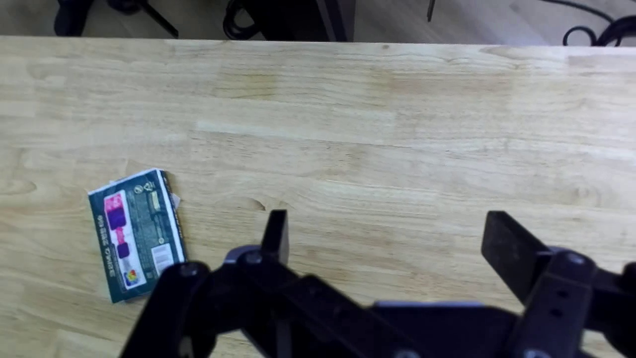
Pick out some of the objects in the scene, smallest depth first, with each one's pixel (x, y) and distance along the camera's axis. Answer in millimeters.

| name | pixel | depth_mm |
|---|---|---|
| dark green box | [137, 228] | 485 |
| black cable | [231, 29] | 1351 |

